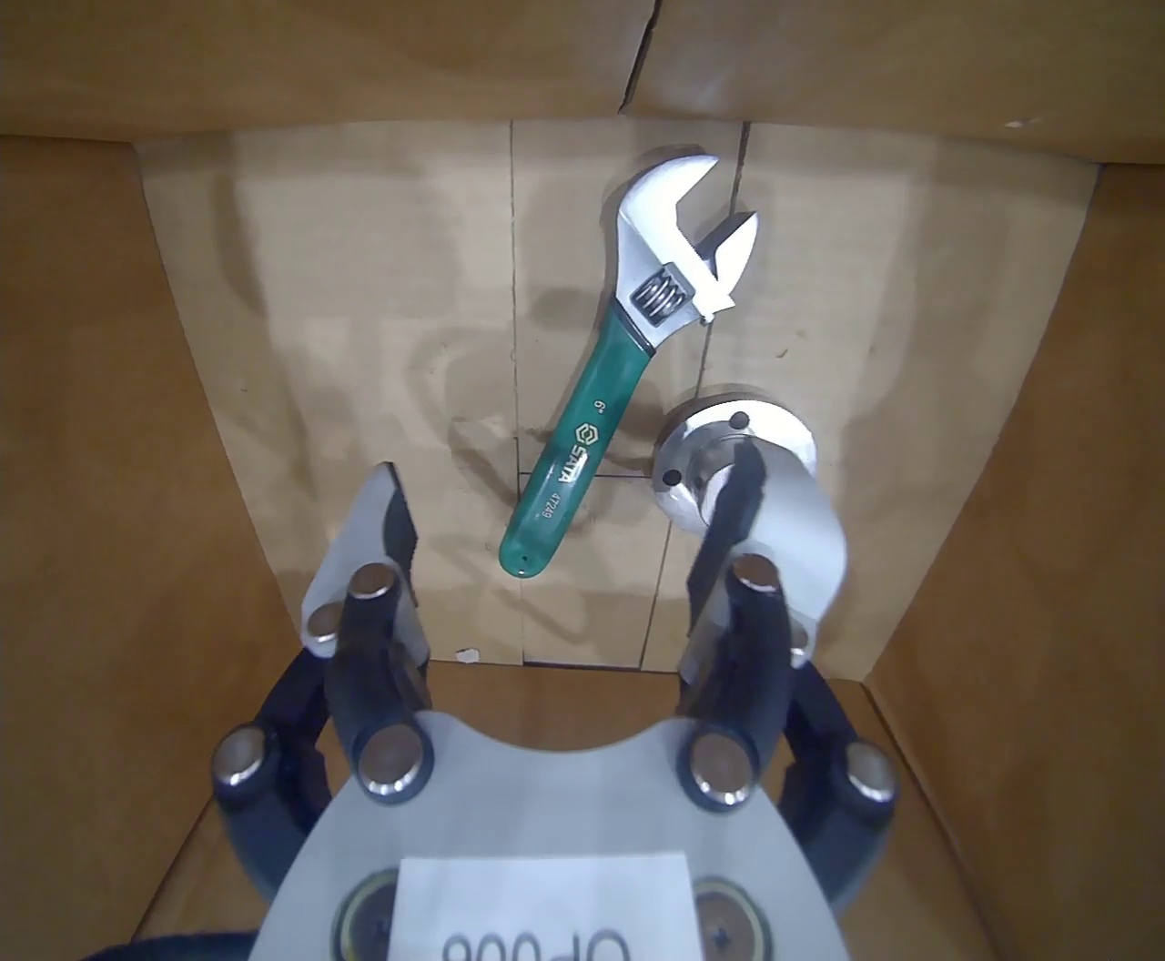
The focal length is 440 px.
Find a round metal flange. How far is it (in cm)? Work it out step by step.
Position in the image: (702, 435)
Endpoints: (653, 489), (793, 415)
Span in pixels = √((793 − 653)² + (489 − 415)²) = 158 px
Actual span ≈ 5.4 cm
Distance from the camera = focal length × actual span ÷ span in pixels = 440 × 5.4 ÷ 158 = 15.0 cm
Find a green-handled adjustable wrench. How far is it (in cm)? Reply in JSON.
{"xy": [669, 281], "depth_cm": 12.4}
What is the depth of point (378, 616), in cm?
8.0
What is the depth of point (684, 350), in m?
0.141
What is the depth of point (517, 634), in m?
0.213
